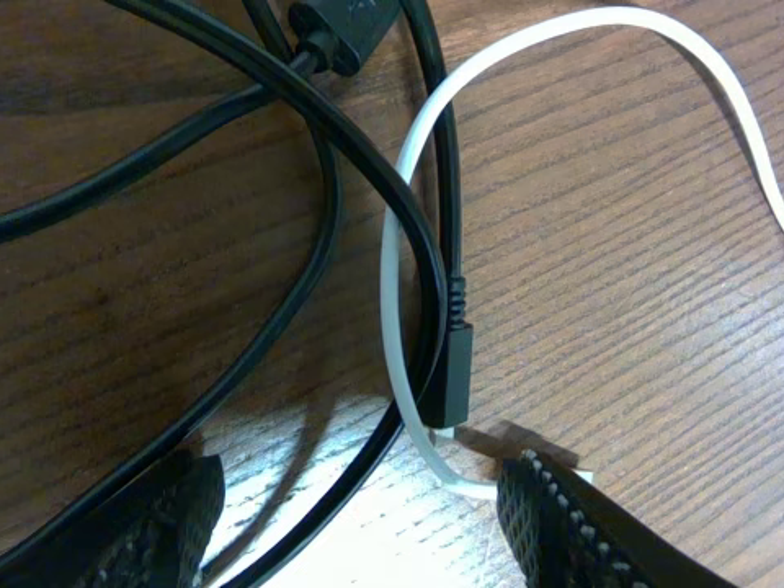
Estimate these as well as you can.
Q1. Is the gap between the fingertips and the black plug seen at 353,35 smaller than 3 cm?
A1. No

